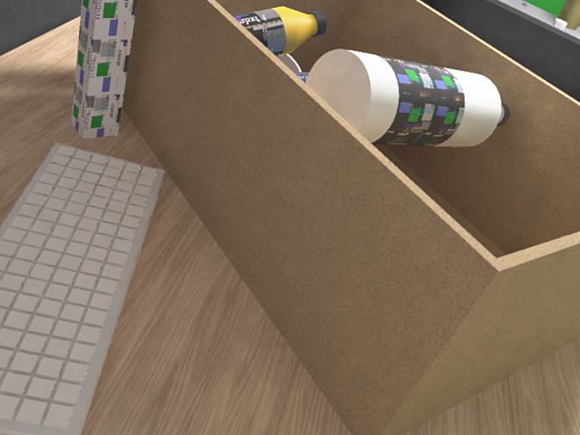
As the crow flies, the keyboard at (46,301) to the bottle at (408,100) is 37.3cm.
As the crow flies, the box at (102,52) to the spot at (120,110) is 8.5cm.
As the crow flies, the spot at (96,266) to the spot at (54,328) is 7.8cm.
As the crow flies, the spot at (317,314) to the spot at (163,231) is 21.0cm.
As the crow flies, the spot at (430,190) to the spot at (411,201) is 48.5cm.
